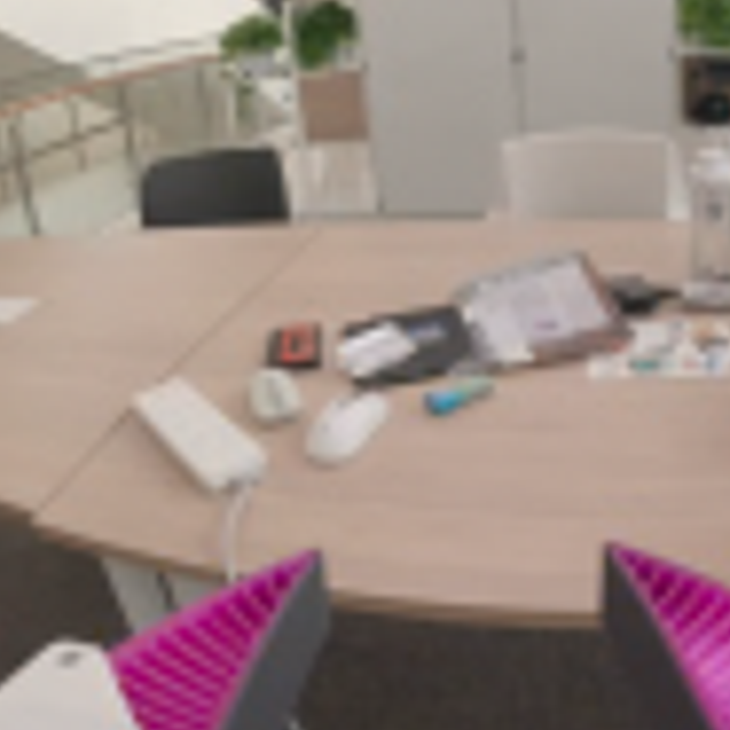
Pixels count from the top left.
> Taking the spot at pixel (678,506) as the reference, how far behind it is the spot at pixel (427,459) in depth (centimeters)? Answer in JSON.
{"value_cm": 13.7}
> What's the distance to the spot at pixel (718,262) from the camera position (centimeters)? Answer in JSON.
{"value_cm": 96.8}
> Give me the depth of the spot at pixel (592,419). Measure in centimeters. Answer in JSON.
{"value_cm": 74.3}
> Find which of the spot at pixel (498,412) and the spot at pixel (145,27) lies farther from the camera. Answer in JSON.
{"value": "spot at pixel (145,27)"}
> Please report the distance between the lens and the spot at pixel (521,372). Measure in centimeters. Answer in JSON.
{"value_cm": 85.8}
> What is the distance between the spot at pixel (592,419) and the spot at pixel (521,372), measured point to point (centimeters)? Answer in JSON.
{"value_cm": 13.8}
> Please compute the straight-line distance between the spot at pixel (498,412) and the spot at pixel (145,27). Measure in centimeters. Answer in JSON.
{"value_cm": 478.4}
